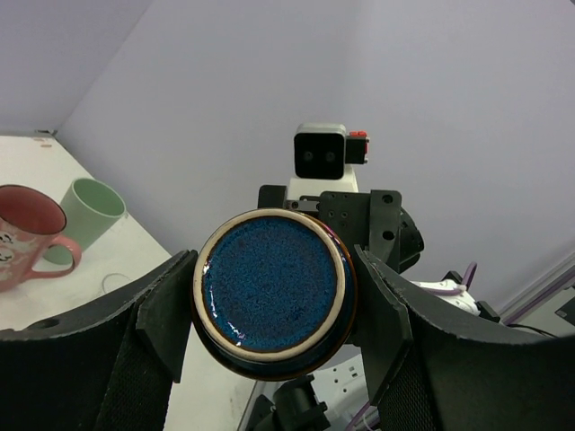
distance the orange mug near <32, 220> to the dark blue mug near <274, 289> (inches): 18.8
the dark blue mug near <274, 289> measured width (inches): 2.3
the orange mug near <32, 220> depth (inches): 18.0
